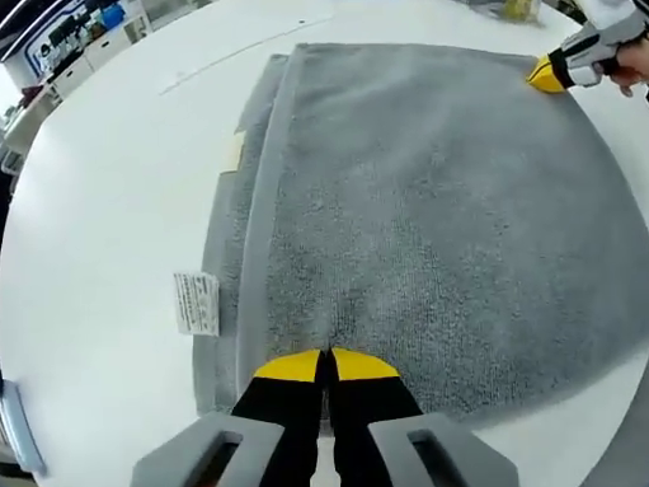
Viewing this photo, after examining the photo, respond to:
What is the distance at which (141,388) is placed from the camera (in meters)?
0.12

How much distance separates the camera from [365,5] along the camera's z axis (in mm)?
343

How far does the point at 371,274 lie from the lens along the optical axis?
0.13 meters

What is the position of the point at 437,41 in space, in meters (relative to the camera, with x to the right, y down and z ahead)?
(0.146, -0.262, 0.255)

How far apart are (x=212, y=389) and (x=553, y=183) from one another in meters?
0.24

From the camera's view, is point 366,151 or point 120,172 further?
point 120,172

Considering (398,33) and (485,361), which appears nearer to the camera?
(485,361)

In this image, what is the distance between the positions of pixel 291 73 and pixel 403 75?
3.93 inches

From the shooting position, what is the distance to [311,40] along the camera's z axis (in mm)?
275

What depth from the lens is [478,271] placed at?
12.1 centimetres

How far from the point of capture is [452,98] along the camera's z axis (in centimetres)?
17.1

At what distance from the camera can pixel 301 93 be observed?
0.19m

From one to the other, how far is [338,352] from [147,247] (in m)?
0.15

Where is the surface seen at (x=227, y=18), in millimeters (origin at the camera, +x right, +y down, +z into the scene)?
(-216, -475, 397)

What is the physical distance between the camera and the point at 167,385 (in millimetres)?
124

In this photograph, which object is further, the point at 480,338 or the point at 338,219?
the point at 338,219

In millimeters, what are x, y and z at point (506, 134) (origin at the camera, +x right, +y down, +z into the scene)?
(132, -78, 152)

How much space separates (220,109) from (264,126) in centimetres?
7.7

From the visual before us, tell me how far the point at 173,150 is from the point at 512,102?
304 millimetres

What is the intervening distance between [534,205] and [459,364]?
10.8cm

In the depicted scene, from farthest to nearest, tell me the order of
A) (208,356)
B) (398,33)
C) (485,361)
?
(398,33)
(208,356)
(485,361)

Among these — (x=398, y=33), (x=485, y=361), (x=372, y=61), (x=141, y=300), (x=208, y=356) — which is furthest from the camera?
(x=398, y=33)

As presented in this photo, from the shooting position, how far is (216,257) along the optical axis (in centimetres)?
14.7
